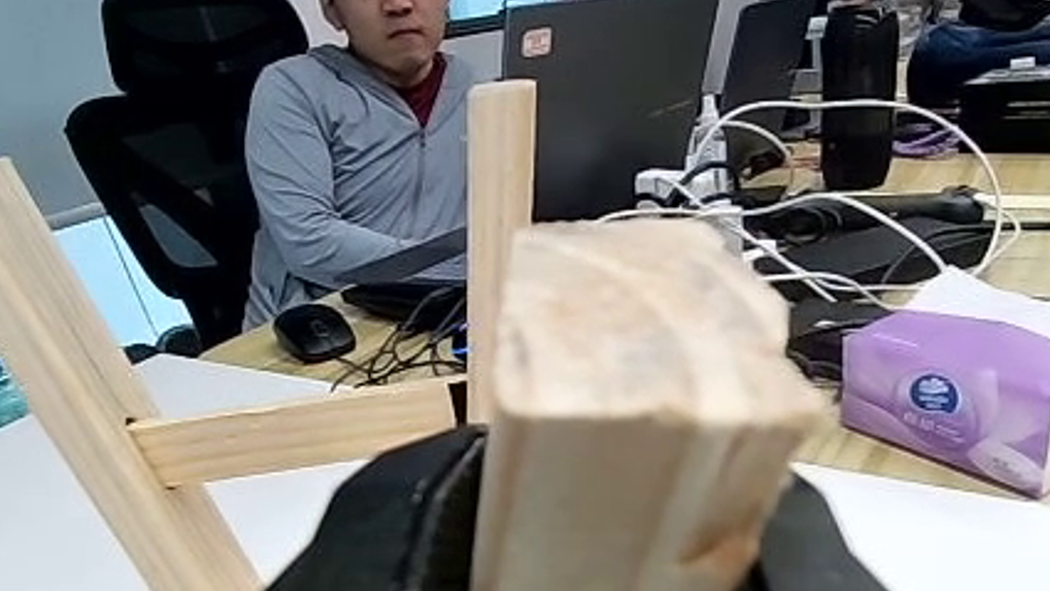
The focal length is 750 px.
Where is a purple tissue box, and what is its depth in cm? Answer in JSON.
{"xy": [1006, 406], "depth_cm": 37.0}
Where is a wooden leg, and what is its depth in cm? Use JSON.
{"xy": [655, 409], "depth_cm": 5.9}
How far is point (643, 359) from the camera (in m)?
0.065
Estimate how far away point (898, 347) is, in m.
0.413
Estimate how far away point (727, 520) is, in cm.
6.5
